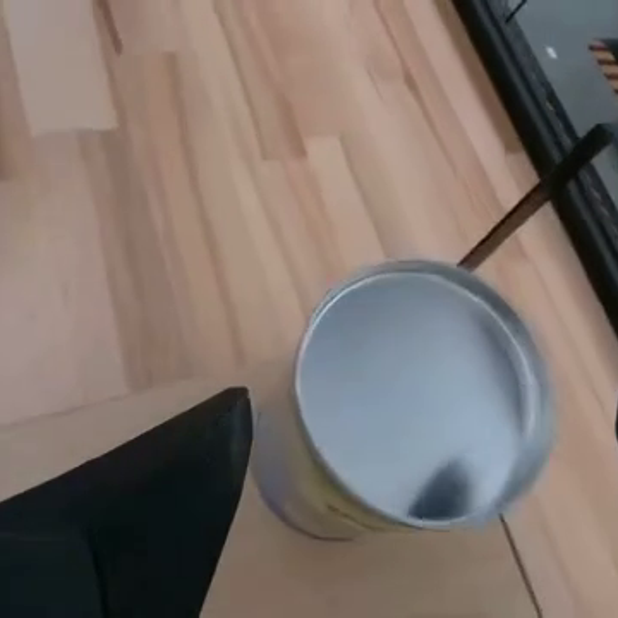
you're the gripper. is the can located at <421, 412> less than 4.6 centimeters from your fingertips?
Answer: yep
